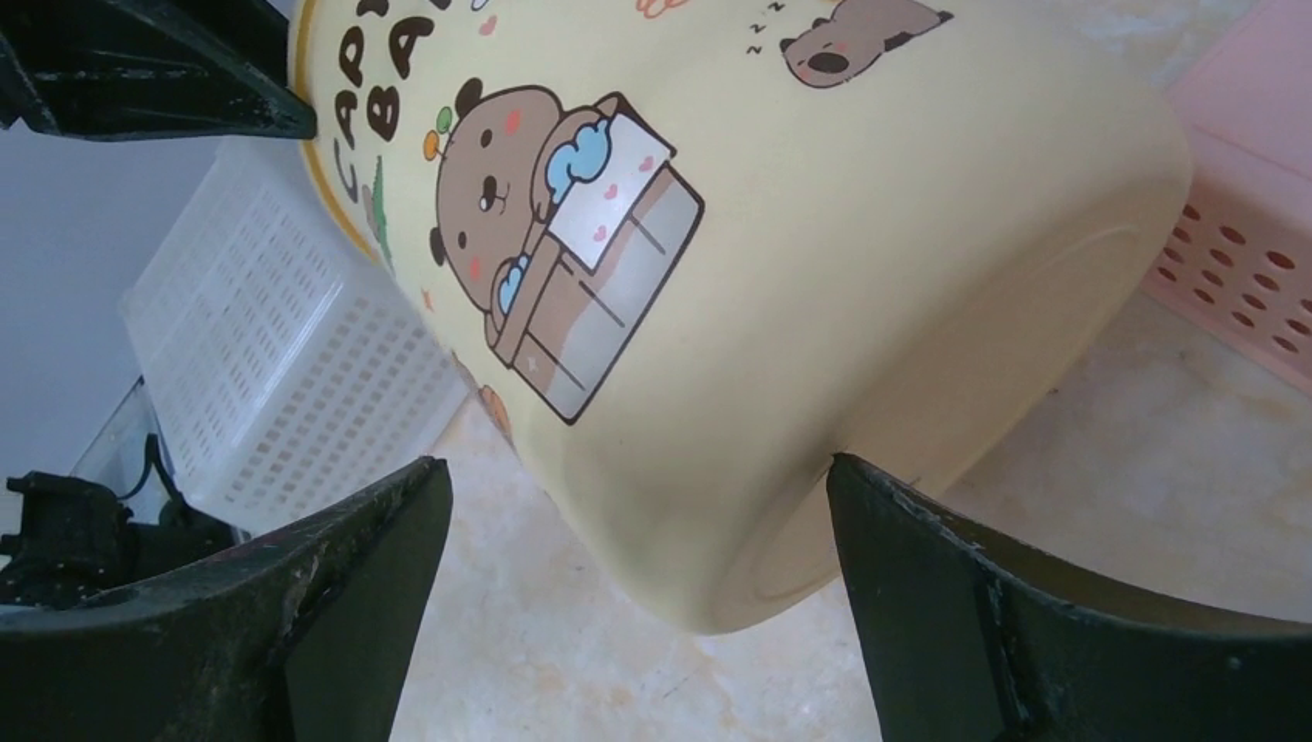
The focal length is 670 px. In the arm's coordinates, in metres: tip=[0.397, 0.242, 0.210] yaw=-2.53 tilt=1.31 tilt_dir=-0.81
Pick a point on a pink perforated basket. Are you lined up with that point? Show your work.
Pink perforated basket: pixel (1232, 271)
Spot straight below the gripper: (652, 473)
Gap right in the picture ≈ 0.151 m
Gap up in the picture ≈ 0.079 m
Picture right, in the arm's axes = (cos(yaw), sin(yaw)) = (cos(-2.53), sin(-2.53)) = (-0.819, -0.574)
Picture up, in the arm's axes = (-sin(yaw), cos(yaw)) = (0.574, -0.819)
Move = gap right × picture right + gap up × picture up = 0.151 × (-0.819, -0.574) + 0.079 × (0.574, -0.819) = (-0.078, -0.151) m
Target = tip + move = (0.397, 0.242) + (-0.078, -0.151) = (0.319, 0.091) m
Length of the move = √((-0.078)² + (-0.151)²) = 0.170 m
Lined up (within 0.02 m)? 0.170 ≥ 0.02, so no
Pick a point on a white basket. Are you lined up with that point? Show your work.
White basket: pixel (307, 387)
Spot straight below the gripper: (652, 473)
Gap right in the picture ≈ -0.307 m
Gap up in the picture ≈ 0.118 m
Picture right, in the arm's axes = (cos(yaw), sin(yaw)) = (cos(-2.53), sin(-2.53)) = (-0.819, -0.574)
Picture up, in the arm's axes = (-sin(yaw), cos(yaw)) = (0.574, -0.819)
Move = gap right × picture right + gap up × picture up = -0.307 × (-0.819, -0.574) + 0.118 × (0.574, -0.819) = (0.319, 0.080) m
Target = tip + move = (0.397, 0.242) + (0.319, 0.080) = (0.716, 0.322) m
Length of the move = √(0.319² + 0.080²) = 0.329 m
Lined up (within 0.02 m)? 0.329 ≥ 0.02, so no
